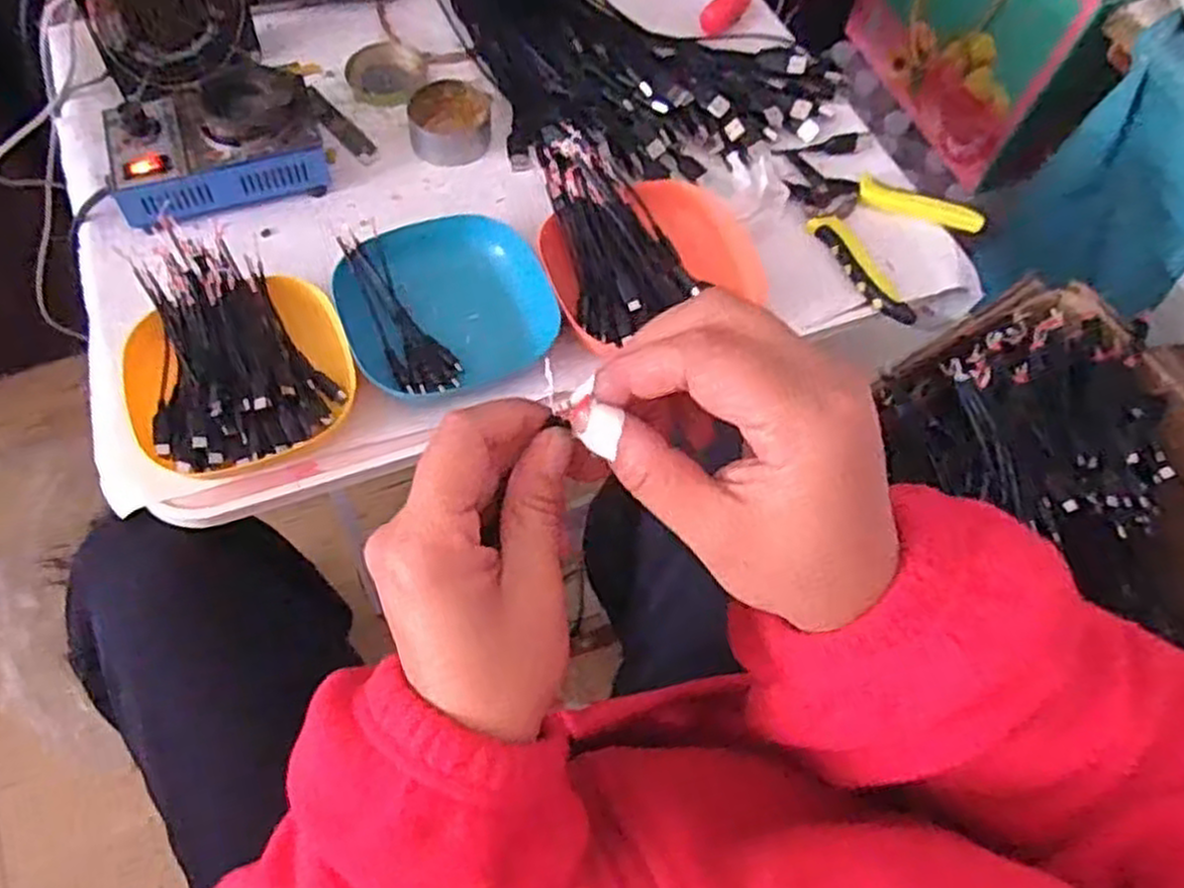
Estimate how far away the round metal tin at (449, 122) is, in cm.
61.6
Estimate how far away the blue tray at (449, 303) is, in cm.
54.0
